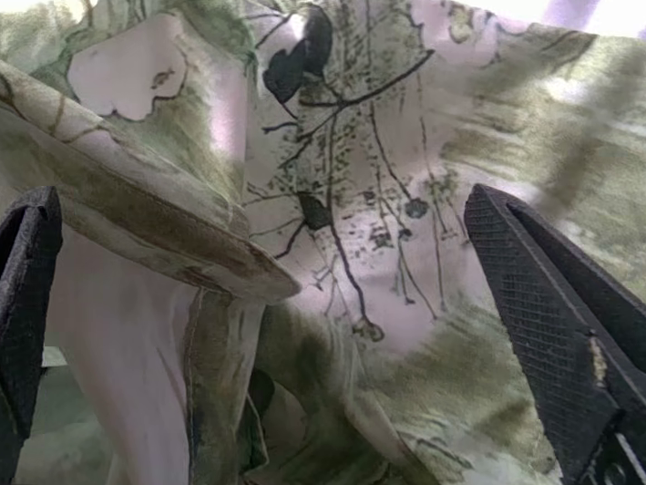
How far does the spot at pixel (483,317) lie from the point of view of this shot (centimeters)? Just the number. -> 21.9
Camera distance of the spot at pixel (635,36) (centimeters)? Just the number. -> 20.4
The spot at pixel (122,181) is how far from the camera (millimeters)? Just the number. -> 131
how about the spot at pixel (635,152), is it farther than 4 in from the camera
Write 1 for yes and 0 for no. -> 1
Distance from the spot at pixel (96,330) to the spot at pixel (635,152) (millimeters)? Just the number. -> 177
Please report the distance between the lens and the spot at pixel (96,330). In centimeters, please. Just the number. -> 14.7
